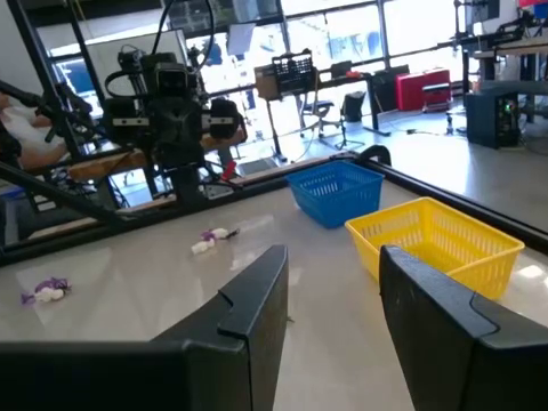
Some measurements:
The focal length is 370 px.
farther object (the point at [240, 17] | the point at [195, 207]): The point at [240, 17]
the point at [188, 272] depth: 49 centimetres
the point at [523, 254] rearward offset from the point at [467, 352]: 33 centimetres
straight-line distance the point at [240, 17] to the point at [303, 243]: 339 centimetres
camera range to the point at [345, 38]: 351 centimetres
